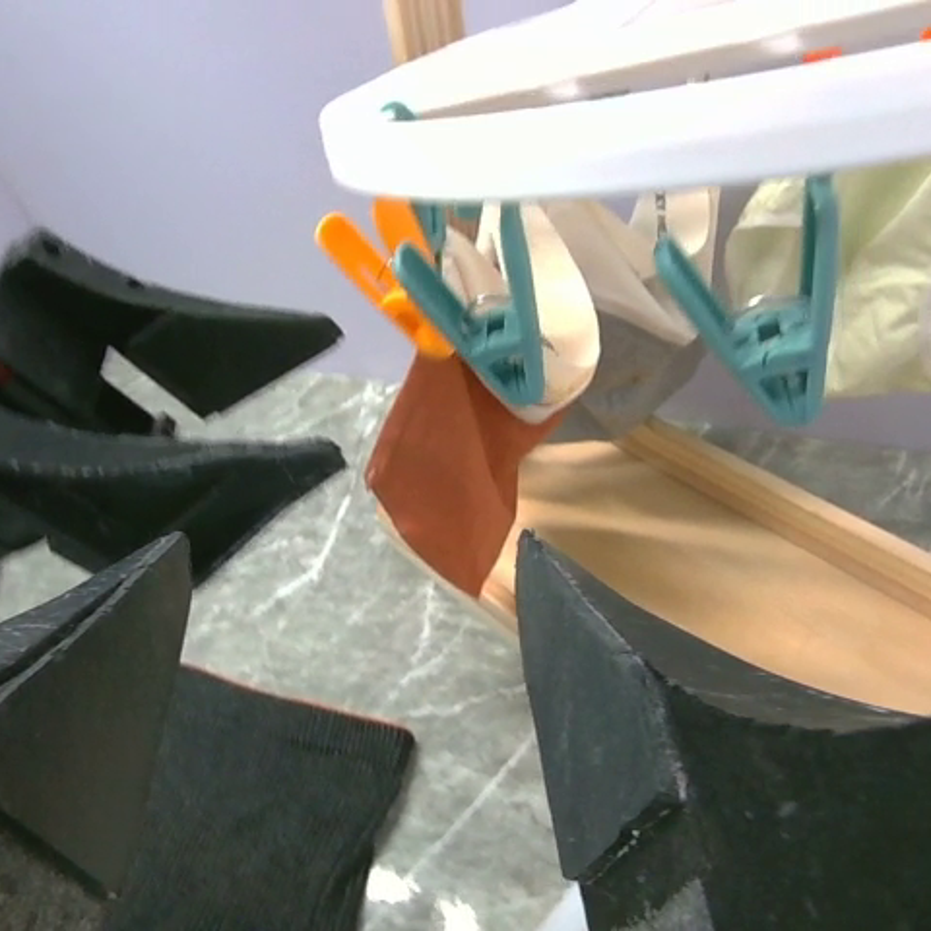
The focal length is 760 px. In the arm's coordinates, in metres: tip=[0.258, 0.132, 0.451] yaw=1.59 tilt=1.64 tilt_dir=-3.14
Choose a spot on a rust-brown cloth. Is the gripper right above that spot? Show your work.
Rust-brown cloth: pixel (468, 468)
Where the gripper would land: below the picture
Gap right in the picture ≈ 0.007 m
Gap up in the picture ≈ 0.229 m
Picture right, in the arm's axes = (cos(yaw), sin(yaw)) = (cos(1.59), sin(1.59)) = (-0.019, 1.000)
Picture up, in the arm's axes = (-sin(yaw), cos(yaw)) = (-1.000, -0.019)
Move = gap right * picture right + gap up * picture up = 0.007 * (-0.019, 1.000) + 0.229 * (-1.000, -0.019) = (-0.229, 0.003) m
Target = tip + move = (0.258, 0.132) + (-0.229, 0.003) = (0.029, 0.135) m
Distance to move = sqrt((-0.229)^2 + 0.003^2) = 0.229 m
Lined up (within 0.02 m)? 0.229 >= 0.02, so no
